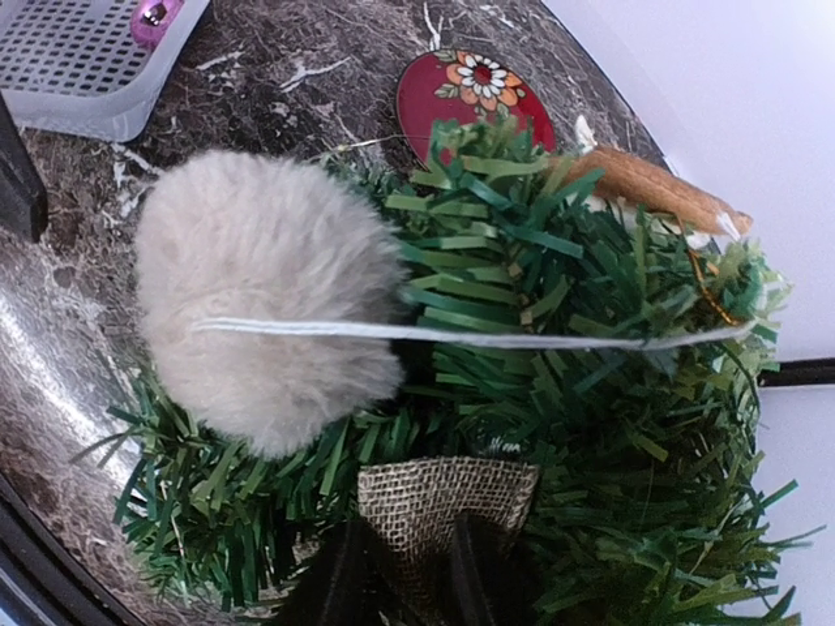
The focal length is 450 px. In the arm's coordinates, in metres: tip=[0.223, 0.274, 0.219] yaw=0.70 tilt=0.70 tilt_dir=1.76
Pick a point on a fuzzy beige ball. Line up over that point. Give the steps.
Fuzzy beige ball: pixel (258, 238)
Spot straight below the gripper: (406, 540)
Gap right in the image ~ -0.035 m
Gap up in the image ~ 0.058 m
Image right, in the arm's axes = (cos(yaw), sin(yaw)) = (cos(0.70), sin(0.70)) = (0.765, 0.644)
Image up, in the arm's axes = (-sin(yaw), cos(yaw)) = (-0.644, 0.765)
Move = gap right * image right + gap up * image up = -0.035 * (0.765, 0.644) + 0.058 * (-0.644, 0.765) = (-0.064, 0.022) m
Goal = tip + move = (0.223, 0.274) + (-0.064, 0.022) = (0.159, 0.296) m
Distance to move = sqrt((-0.064)**2 + 0.022**2) = 0.068 m
Already lined up (within 0.02 m)? 0.068 >= 0.02, so no
